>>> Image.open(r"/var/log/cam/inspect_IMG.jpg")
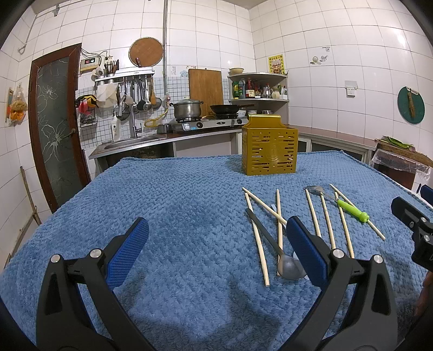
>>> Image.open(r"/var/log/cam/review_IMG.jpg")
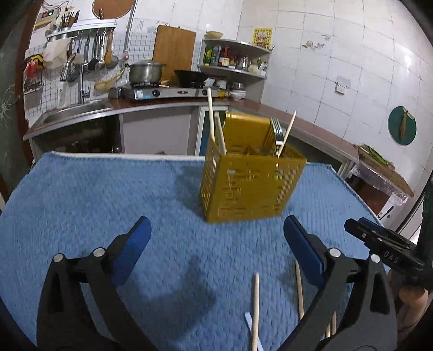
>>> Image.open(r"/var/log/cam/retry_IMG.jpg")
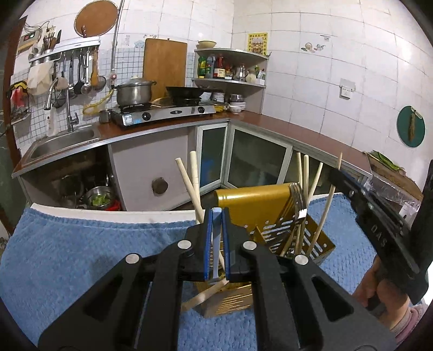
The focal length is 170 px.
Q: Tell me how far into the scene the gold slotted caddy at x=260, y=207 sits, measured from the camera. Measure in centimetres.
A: 18
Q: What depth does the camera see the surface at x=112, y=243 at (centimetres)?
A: 25
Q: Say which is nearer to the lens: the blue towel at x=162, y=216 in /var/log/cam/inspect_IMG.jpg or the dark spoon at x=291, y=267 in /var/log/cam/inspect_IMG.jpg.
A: dark spoon
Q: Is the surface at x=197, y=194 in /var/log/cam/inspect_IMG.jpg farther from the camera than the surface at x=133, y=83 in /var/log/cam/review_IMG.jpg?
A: no
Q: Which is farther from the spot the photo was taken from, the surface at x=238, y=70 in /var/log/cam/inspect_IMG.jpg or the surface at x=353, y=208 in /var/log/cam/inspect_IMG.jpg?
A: surface at x=238, y=70 in /var/log/cam/inspect_IMG.jpg
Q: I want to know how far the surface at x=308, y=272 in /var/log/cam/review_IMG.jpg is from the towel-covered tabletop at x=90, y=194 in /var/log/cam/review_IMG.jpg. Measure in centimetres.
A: 35
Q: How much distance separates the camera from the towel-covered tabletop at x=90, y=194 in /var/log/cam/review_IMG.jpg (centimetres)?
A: 26
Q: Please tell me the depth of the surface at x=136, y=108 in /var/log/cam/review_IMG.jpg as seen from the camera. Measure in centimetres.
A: 82
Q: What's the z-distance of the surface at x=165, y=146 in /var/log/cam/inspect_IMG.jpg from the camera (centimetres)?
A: 122
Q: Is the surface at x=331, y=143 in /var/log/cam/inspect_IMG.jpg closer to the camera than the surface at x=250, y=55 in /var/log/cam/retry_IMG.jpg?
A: yes
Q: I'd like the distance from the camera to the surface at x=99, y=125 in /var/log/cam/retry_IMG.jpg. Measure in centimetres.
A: 92
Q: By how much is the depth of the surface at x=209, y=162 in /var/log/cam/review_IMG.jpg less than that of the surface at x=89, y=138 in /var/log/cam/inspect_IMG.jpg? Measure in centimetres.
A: 99
